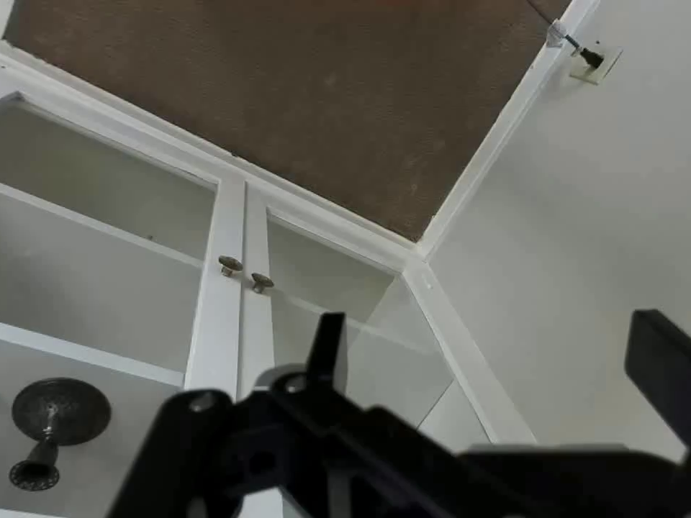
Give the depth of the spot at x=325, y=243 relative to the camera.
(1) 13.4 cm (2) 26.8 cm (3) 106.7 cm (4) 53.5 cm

(3) 106.7 cm

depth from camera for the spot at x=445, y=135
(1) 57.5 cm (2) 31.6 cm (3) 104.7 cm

(3) 104.7 cm

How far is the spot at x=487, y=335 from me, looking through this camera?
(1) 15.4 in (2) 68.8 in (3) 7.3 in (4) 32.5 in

(4) 32.5 in

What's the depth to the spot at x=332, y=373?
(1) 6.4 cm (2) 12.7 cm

(2) 12.7 cm

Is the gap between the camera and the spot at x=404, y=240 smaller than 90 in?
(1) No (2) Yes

(2) Yes

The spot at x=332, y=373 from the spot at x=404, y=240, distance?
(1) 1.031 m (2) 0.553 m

(1) 1.031 m

